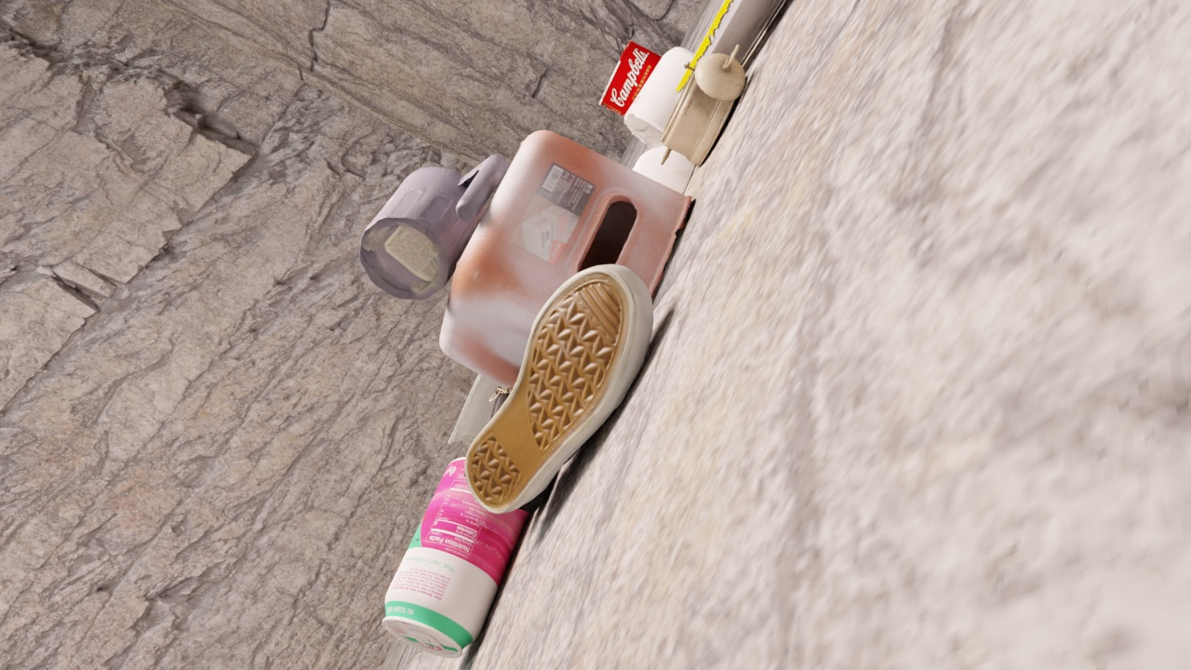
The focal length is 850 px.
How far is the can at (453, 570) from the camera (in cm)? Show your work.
Edges: (465, 457), (384, 627)
True size ≈ 17.0 cm
Size in pixels = √((465 − 384)² + (627 − 457)²) = 188 px
Depth = focal length × true size ÷ size in pixels = 850 × 17.0 ÷ 188 = 76.9 cm
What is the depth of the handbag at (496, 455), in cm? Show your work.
Edges: (518, 382), (517, 508)
True size ≈ 11.3 cm
Size in pixels = √((518 − 517)² + (508 − 382)²) = 126 px
Depth = focal length × true size ÷ size in pixels = 850 × 11.3 ÷ 126 = 76.2 cm
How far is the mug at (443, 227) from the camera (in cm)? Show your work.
Edges: (492, 155), (415, 300)
True size ≈ 14.2 cm
Size in pixels = √((492 − 415)² + (300 − 155)²) = 164 px
Depth = focal length × true size ÷ size in pixels = 850 × 14.2 ÷ 164 = 73.6 cm
